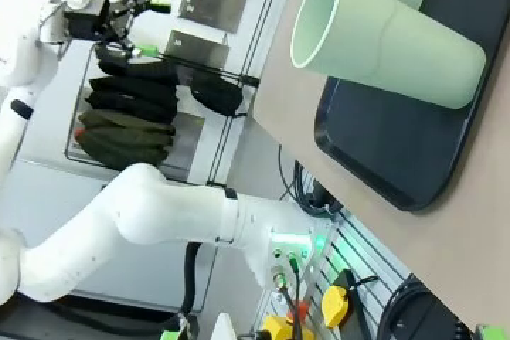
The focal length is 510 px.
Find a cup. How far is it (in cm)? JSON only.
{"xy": [356, 33], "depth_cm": 37.2}
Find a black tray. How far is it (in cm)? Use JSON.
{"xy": [400, 142], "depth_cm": 54.6}
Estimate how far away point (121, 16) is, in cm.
79.7
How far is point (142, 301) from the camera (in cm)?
455.2
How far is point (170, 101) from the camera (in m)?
3.978
